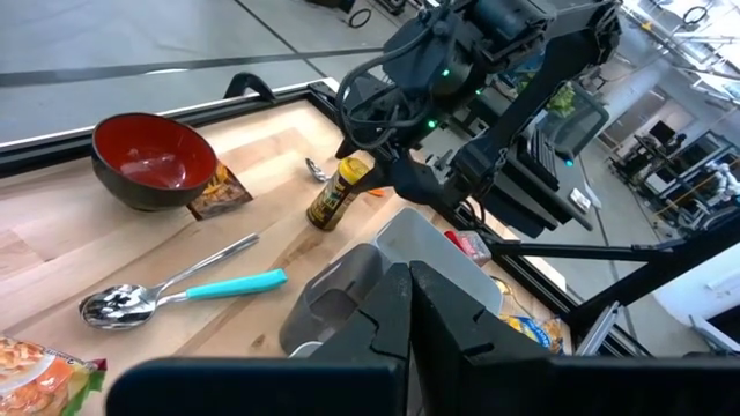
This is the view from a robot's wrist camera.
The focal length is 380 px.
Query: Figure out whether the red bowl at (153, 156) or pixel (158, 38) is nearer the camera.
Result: Of pixel (158, 38) and the red bowl at (153, 156), the shallower in depth is the red bowl at (153, 156).
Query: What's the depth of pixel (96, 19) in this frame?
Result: Pixel (96, 19) lies at roughly 2.01 m from the camera.
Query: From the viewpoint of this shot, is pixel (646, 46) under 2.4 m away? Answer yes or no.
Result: No.
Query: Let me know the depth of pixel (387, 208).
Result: Relative to the camera, pixel (387, 208) sits at a depth of 0.68 m.
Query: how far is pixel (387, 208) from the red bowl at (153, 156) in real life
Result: Pixel (387, 208) lies at a distance from the red bowl at (153, 156) of about 0.38 m.
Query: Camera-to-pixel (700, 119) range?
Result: The estimated depth of pixel (700, 119) from the camera is 4.39 m.
